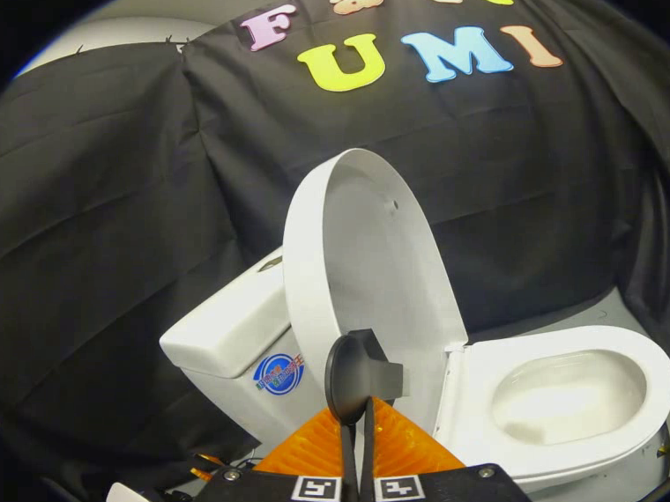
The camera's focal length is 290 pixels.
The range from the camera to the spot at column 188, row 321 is 26.4 centimeters.
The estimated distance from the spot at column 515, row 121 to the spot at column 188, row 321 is 120.0 centimeters.
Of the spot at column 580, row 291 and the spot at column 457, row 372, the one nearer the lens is the spot at column 457, row 372.
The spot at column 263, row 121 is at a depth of 98.4 centimeters.
